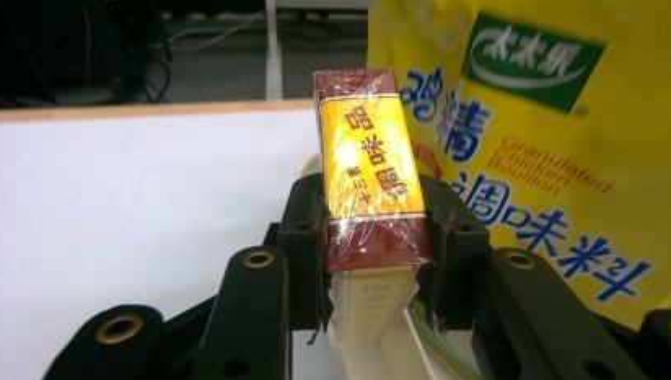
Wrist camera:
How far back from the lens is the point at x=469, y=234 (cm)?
Depth: 7.2 cm.
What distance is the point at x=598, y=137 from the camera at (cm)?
About 8.9 cm from the camera.
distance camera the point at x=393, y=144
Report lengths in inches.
Maybe 3.6 in.
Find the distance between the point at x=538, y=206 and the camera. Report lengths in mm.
Roughly 108 mm.
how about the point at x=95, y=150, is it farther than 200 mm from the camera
yep
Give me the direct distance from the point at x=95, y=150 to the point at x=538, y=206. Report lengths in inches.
It's about 13.3 in.
